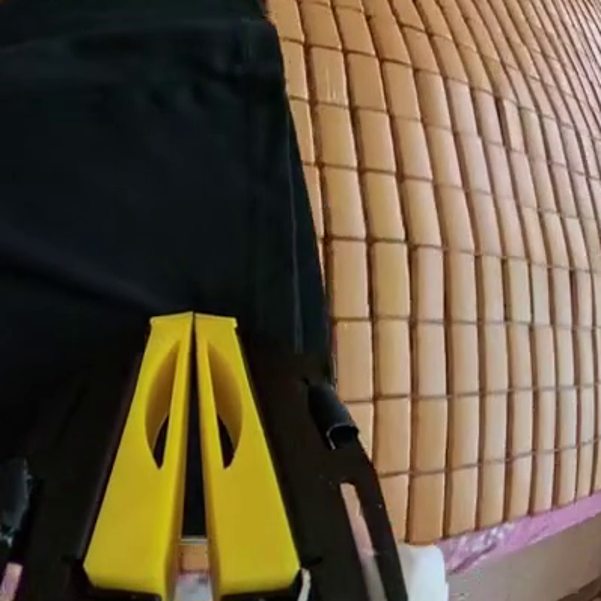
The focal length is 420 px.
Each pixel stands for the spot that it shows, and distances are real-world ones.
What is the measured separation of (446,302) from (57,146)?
204 millimetres

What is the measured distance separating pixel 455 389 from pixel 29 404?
0.665ft

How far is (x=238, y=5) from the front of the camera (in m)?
0.197

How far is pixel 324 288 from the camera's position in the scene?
19.7cm

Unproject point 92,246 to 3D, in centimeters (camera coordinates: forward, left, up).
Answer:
(14.9, 8.0, 2.2)

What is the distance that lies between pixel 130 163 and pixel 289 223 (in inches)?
2.85

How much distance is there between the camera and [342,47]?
0.225 m

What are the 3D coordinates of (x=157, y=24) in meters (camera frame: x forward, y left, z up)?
(0.174, 0.063, 0.137)

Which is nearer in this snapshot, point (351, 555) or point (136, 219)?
point (351, 555)

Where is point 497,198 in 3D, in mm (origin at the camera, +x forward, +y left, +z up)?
(248, -124, 62)

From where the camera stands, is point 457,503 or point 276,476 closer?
point 276,476

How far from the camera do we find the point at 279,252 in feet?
0.578

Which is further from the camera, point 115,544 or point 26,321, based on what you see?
point 26,321

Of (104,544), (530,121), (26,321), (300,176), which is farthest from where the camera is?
(530,121)

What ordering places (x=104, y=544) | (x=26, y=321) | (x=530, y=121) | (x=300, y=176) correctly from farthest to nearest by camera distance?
(x=530, y=121) → (x=300, y=176) → (x=26, y=321) → (x=104, y=544)

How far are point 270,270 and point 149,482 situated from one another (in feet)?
0.384

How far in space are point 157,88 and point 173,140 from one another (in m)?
0.029

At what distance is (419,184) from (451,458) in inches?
5.69

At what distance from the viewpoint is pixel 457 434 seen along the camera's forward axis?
214 millimetres

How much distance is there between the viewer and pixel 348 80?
223 mm

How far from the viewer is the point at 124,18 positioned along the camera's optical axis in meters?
0.170

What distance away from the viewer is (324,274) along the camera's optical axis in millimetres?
197

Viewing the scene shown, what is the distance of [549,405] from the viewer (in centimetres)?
24.2
